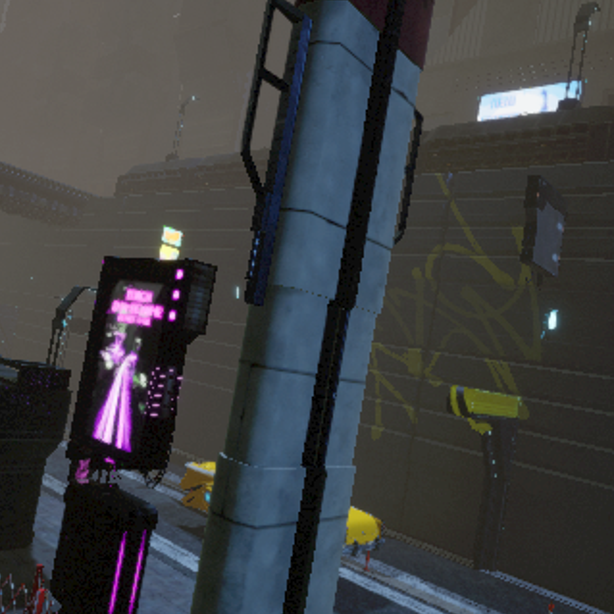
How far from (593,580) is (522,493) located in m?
2.55

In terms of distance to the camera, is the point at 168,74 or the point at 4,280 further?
the point at 168,74

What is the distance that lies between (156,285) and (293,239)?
322 centimetres

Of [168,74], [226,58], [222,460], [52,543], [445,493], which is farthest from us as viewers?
[168,74]

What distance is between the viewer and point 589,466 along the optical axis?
1801 cm

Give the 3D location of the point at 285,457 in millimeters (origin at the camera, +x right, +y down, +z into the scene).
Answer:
(-299, 1740, 7241)

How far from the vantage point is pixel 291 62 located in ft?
23.6

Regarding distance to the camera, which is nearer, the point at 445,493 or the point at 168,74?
the point at 445,493

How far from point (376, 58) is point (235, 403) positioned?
464cm

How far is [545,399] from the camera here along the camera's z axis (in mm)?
19091

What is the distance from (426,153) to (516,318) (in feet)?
22.5

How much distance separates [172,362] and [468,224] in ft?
47.0

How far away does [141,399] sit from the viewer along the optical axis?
9196 mm

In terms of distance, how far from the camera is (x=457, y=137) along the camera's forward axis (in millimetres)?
22436

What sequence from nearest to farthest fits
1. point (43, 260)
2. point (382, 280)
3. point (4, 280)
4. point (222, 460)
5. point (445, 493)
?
point (222, 460)
point (382, 280)
point (445, 493)
point (43, 260)
point (4, 280)

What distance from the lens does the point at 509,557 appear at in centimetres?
1891

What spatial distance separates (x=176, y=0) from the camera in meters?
57.6

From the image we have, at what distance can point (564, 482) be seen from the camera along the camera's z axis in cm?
1827

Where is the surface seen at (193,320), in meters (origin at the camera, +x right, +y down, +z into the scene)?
(-1.73, 0.20, 9.01)

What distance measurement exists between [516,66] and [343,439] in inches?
1426

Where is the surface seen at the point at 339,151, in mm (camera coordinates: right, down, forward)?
(327, -1859, 7493)

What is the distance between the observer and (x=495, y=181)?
68.1 feet

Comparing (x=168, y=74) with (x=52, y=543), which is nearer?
(x=52, y=543)
